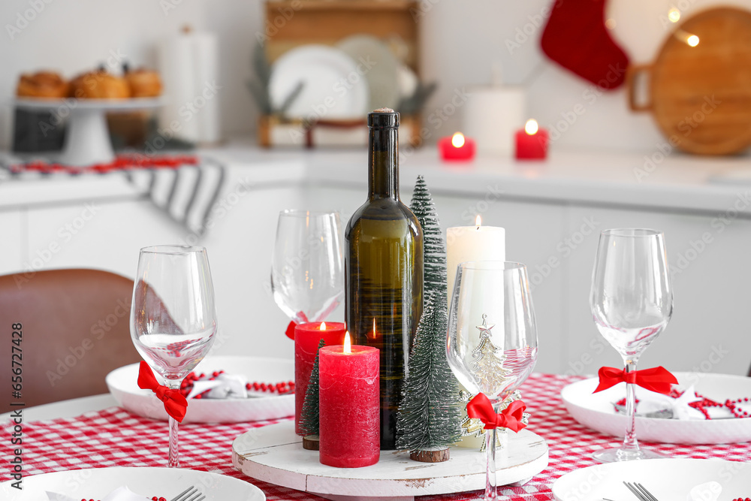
What's your best estimate of how long the wine bottle located at column 384, row 270 is?
Answer: 0.31 m.
What's your best estimate of how long the wine glass located at column 630, row 309 is?
Answer: 0.22 m.
What's your best estimate of how long the small red candle located at column 348, row 405 is?
Answer: 0.12 m.
What's your best estimate of how long the white candle in background located at column 475, row 252 is?
Answer: 0.22 m.
What's your best estimate of how long the white cake stand located at column 86, row 125 is?
Answer: 0.31 m.
